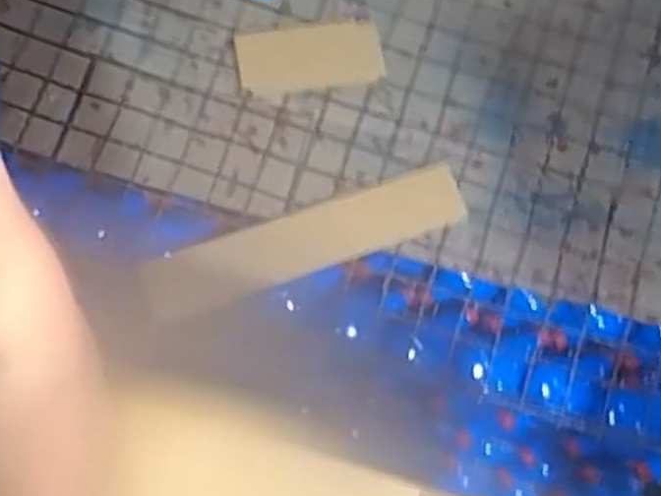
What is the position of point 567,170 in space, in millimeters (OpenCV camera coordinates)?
(276, -90, 928)

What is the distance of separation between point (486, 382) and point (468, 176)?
0.239 m

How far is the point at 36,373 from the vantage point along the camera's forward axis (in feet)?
1.095

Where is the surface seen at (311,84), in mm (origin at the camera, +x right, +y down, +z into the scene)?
(-23, -194, 929)

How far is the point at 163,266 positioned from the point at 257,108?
21.6cm

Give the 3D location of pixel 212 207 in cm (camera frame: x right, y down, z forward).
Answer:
(-13.6, -4.7, 90.2)

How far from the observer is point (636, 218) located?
36.23 inches

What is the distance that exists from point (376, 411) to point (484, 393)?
0.406ft

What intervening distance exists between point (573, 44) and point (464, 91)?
14.6 cm

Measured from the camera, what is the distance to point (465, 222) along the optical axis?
91.5cm

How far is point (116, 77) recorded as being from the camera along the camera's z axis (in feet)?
3.018

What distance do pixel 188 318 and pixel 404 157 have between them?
314mm

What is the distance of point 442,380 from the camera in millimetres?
897

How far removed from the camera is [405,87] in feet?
3.087

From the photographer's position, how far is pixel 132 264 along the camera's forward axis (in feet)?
2.946

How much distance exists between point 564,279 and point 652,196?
144 millimetres

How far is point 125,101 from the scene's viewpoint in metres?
0.914

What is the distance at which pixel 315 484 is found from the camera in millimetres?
517
